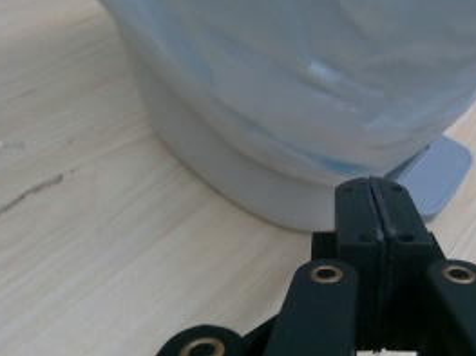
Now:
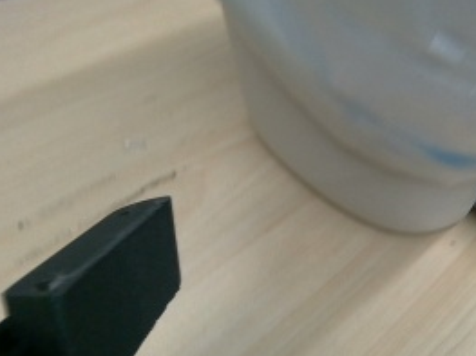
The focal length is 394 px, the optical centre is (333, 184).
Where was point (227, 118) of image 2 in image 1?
[120, 115]
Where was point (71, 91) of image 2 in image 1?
out of view
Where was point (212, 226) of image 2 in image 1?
[106, 232]
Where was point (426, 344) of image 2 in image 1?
hidden
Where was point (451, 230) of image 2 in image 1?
hidden
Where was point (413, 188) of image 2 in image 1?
[307, 188]
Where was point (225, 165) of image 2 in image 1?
[119, 166]
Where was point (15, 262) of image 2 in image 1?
out of view
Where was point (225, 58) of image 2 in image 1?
[117, 49]
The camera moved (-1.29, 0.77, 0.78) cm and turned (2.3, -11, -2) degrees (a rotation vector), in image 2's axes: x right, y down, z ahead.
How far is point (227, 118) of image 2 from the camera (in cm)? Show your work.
Same point in image 1: (120, 115)
Lens distortion: small
Without the rotation = (120, 115) rotated by (-2.3, 11, 2) degrees = (212, 130)
Disparity in x = 212 − 227 = -15 px
Pixels from centre = 212 − 333 = -121 px
Depth = (focal length × move right − pixels from centre × move ahead) ÷ disparity = (394 × (-1.29) − (-121) × 0.78) ÷ (-15) = (-508.26 − (-94.38)) ÷ (-15) = -413.88 ÷ (-15) = 27.6 cm
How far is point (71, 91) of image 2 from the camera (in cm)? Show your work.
Same point in image 1: out of view, so can't triangulate
Depth by eye ≈ 30.0 cm
